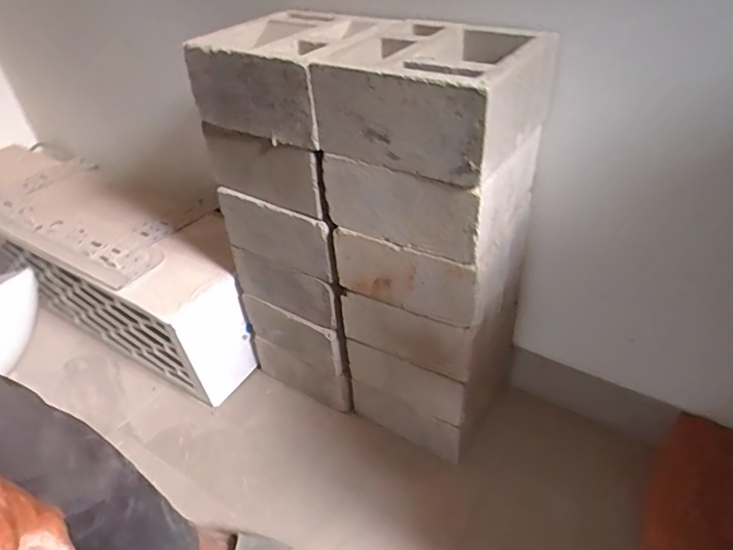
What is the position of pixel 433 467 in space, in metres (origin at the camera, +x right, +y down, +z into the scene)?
(0.105, 0.301, 0.795)

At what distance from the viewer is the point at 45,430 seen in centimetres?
41.2

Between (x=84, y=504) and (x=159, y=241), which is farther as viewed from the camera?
(x=159, y=241)

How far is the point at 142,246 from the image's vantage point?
919 mm

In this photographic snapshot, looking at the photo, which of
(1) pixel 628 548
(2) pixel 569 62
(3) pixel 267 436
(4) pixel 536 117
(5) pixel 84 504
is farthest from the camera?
(3) pixel 267 436

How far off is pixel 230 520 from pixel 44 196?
2.602 ft

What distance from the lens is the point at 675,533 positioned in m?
0.65

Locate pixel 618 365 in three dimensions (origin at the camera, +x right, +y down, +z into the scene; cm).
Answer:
(38.8, 13.9, 77.7)

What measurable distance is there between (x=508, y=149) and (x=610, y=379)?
0.46 meters

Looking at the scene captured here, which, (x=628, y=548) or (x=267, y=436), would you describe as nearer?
(x=628, y=548)

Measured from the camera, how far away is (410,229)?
573mm

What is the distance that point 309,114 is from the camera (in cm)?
55.6

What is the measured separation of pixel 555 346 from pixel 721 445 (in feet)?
0.83

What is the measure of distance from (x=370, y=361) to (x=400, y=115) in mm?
387

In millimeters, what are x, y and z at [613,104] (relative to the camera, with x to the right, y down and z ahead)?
(269, -186, 551)

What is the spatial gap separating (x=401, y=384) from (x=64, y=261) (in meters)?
0.64

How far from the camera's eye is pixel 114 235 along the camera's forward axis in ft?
3.13

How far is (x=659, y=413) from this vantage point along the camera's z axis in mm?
753

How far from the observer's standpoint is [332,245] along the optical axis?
0.66m

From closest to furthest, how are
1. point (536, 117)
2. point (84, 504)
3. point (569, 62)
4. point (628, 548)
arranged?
point (84, 504) < point (569, 62) < point (536, 117) < point (628, 548)

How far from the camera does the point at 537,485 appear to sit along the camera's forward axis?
2.428ft

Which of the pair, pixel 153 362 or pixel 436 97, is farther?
pixel 153 362

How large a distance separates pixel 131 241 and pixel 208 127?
1.234ft
